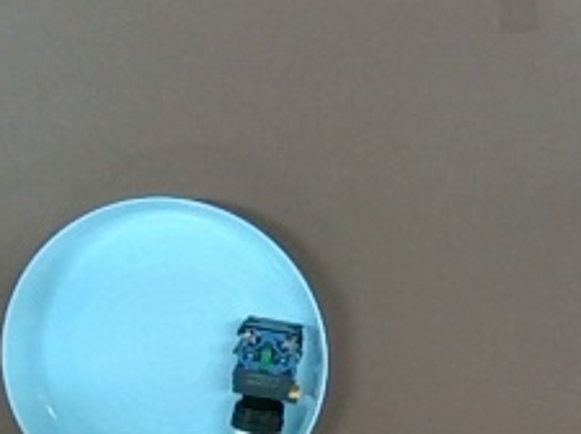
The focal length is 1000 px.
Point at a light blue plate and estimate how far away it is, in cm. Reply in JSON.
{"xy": [130, 303], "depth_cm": 57.7}
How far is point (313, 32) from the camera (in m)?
0.563
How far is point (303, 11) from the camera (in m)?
0.561
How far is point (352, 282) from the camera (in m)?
0.578
